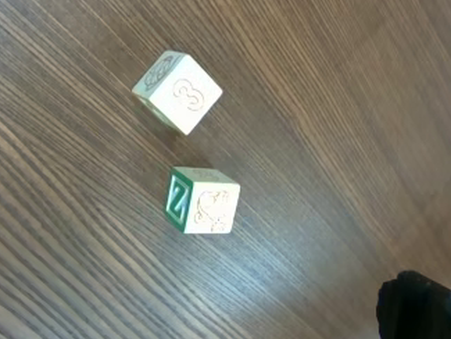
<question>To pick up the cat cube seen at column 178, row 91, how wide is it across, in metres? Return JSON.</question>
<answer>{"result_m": 0.036}</answer>
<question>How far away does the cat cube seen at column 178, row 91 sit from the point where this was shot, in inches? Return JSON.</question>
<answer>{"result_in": 8.8}</answer>
